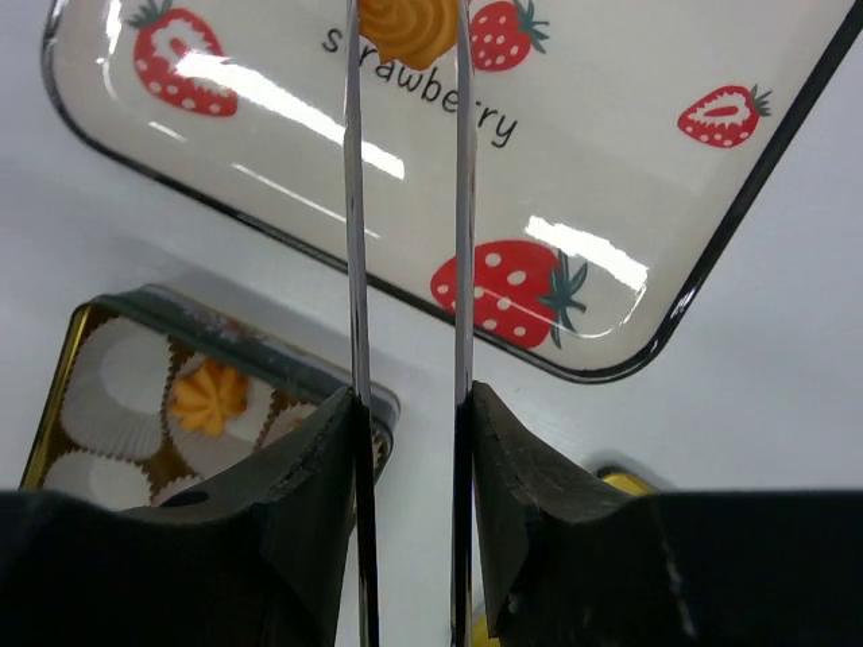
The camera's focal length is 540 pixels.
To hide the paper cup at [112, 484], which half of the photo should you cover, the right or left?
left

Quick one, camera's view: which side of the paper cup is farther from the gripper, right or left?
left

